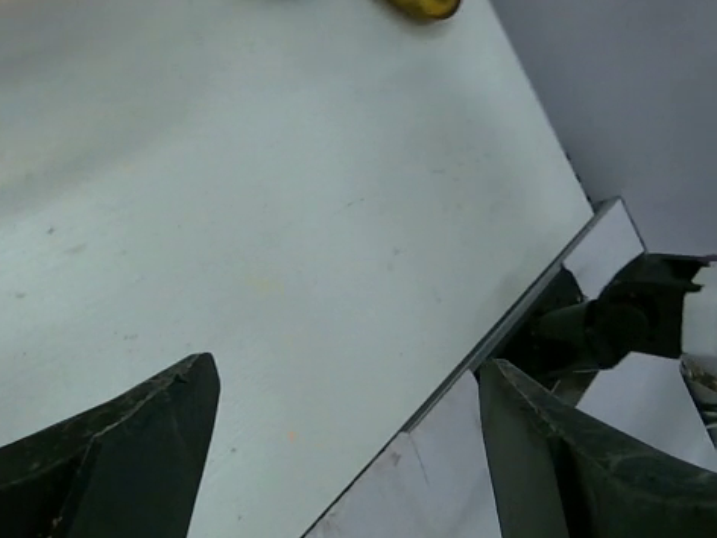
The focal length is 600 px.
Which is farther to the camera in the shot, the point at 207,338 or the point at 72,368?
the point at 207,338

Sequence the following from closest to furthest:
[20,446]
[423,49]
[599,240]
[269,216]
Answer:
[20,446]
[269,216]
[423,49]
[599,240]

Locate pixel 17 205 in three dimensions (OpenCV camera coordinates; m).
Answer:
(-0.172, -0.032, 0.302)

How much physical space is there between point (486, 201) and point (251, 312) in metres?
0.286

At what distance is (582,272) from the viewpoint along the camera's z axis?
0.648 m

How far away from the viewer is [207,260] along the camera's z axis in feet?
1.191

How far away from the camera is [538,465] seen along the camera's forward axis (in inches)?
3.79

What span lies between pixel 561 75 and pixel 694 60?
5.65 inches

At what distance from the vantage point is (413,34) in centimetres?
56.2

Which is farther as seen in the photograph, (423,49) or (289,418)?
(423,49)

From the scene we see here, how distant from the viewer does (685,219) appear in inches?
28.17

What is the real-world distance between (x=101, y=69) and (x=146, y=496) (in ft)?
1.026

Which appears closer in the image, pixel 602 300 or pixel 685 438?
pixel 602 300

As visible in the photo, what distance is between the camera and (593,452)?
8.3 centimetres

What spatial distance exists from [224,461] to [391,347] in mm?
155

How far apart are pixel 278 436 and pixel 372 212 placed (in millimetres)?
190

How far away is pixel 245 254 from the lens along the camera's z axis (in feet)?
1.252

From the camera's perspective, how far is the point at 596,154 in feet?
2.428

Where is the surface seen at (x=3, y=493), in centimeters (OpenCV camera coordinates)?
(-4.0, 2.5, 6.6)

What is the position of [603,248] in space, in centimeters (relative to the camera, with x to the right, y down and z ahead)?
(28.7, -2.4, 69.4)

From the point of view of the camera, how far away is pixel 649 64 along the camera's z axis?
2.170 feet

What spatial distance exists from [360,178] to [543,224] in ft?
0.819

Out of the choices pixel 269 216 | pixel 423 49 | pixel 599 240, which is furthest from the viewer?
pixel 599 240
